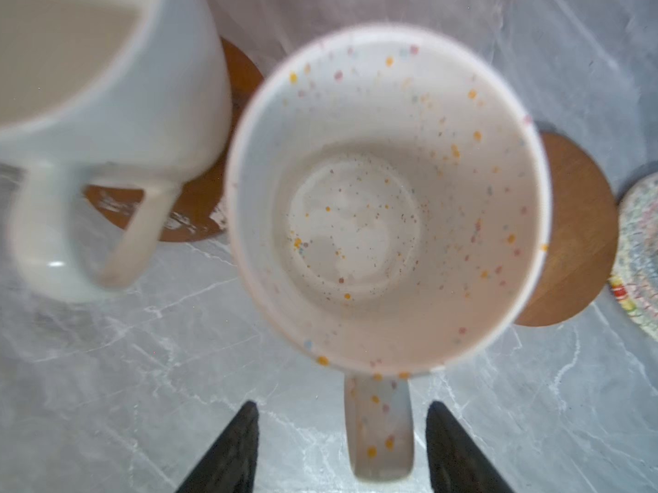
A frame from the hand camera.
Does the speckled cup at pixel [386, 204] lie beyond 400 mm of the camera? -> No.
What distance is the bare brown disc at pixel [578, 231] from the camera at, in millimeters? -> I'd estimate 179 mm.
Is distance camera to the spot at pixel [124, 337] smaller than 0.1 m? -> No.
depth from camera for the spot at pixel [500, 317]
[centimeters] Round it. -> Depth: 8 cm.
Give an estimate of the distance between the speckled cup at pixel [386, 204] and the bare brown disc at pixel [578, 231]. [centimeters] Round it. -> I get 12 cm.
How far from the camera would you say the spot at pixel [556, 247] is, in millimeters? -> Depth: 178 mm.
